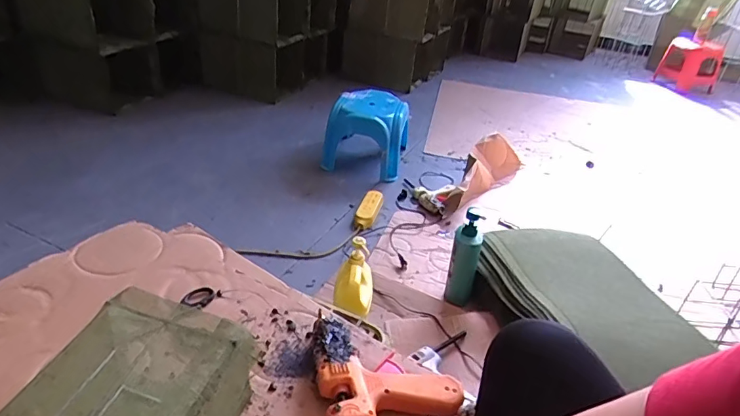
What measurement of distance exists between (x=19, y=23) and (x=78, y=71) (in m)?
0.26

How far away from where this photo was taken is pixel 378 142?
1662mm

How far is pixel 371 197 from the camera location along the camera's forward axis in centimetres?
153.9

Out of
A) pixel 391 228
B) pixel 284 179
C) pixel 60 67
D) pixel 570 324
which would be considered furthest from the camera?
pixel 60 67

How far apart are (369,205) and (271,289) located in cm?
83.1

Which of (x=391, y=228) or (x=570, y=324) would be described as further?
(x=391, y=228)

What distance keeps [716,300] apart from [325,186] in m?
1.17

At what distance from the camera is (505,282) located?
1132 mm

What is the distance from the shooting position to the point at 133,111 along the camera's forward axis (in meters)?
2.04

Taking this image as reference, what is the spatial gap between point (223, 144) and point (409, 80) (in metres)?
1.21

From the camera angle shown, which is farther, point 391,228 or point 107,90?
point 107,90

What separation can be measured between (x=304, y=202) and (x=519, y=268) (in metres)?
0.69

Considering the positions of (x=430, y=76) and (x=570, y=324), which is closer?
(x=570, y=324)

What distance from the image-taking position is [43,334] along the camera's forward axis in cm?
59.8

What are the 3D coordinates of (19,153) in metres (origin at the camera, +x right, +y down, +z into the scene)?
(-1.180, -0.184, 1.641)

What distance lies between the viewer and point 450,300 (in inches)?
46.12

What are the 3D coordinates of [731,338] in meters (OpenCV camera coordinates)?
(0.837, 0.301, 1.128)

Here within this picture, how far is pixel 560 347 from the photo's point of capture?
1.820 ft

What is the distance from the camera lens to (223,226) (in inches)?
55.39

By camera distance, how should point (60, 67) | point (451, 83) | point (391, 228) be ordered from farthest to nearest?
point (451, 83) > point (60, 67) > point (391, 228)

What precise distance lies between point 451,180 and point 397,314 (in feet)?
2.38

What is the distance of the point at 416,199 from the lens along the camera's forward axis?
1613 millimetres

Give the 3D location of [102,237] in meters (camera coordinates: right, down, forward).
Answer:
(-0.410, 0.045, 0.749)
